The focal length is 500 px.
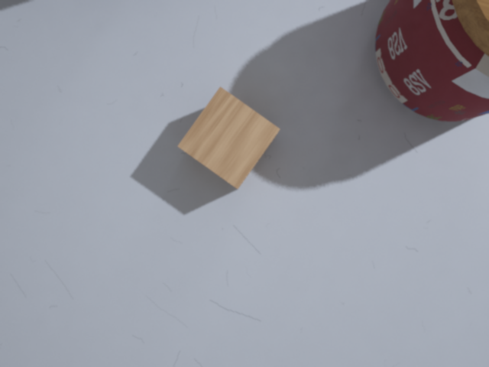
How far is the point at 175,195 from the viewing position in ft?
0.979

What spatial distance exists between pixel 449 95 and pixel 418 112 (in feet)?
0.150

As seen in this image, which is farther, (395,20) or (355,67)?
(355,67)

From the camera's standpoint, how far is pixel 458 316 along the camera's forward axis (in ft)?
0.980

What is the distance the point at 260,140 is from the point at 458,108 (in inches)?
4.06

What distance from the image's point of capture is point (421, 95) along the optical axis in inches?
10.45

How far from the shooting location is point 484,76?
0.680 ft

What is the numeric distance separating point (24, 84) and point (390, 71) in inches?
8.40

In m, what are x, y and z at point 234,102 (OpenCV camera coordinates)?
(-0.005, -0.042, 0.261)

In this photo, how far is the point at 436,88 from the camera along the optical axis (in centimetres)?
24.6

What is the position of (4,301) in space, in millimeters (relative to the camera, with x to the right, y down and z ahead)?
(-142, 70, 296)

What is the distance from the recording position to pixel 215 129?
261mm

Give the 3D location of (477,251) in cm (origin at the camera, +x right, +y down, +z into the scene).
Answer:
(14.0, 4.1, 29.9)

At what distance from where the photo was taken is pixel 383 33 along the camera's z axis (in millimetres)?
279

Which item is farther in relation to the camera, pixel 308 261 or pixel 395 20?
pixel 308 261

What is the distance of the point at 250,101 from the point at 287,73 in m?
0.028

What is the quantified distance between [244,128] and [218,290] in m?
0.100

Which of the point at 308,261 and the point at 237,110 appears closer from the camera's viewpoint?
the point at 237,110

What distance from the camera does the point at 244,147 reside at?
0.261m

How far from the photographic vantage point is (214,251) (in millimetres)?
298

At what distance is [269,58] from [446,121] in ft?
0.364
